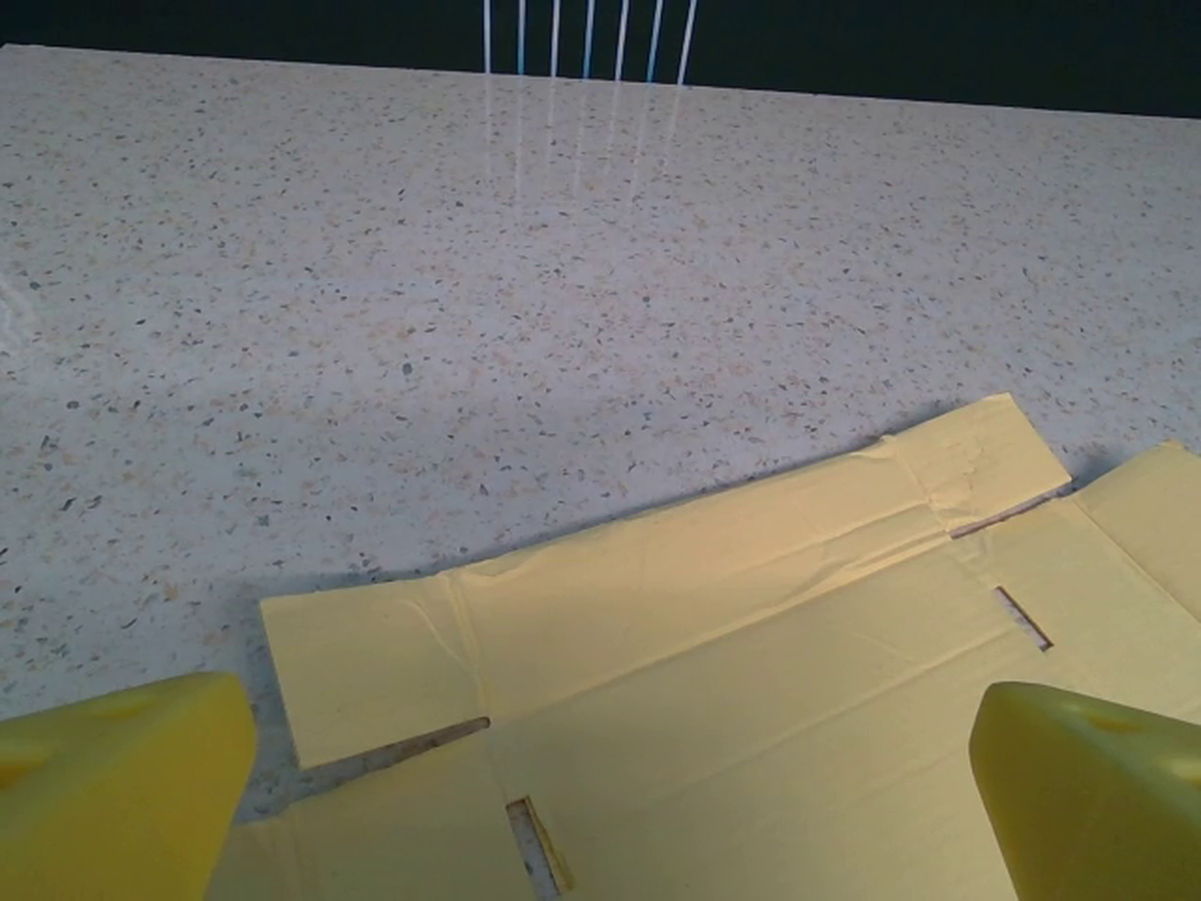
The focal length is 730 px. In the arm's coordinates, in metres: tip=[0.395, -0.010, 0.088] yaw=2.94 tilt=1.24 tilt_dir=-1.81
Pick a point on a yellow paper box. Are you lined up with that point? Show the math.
Yellow paper box: at (751, 697)
Spot straight below the gripper: (568, 876)
Gap right in the picture ≈ 0.043 m
Gap up in the picture ≈ 0.041 m
Picture right, in the arm's axes = (cos(yaw), sin(yaw)) = (cos(2.94), sin(2.94)) = (-0.980, 0.200)
Picture up, in the arm's axes = (-sin(yaw), cos(yaw)) = (-0.200, -0.980)
Move = gap right · picture right + gap up · picture up = 0.043 · (-0.980, 0.200) + 0.041 · (-0.200, -0.980) = (-0.050, -0.032) m
Target = tip + move = (0.395, -0.010) + (-0.050, -0.032) = (0.345, -0.042) m
Length of the move = √((-0.050)² + (-0.032)²) = 0.059 m
Lined up (within 0.02 m)? 0.059 ≥ 0.02, so no
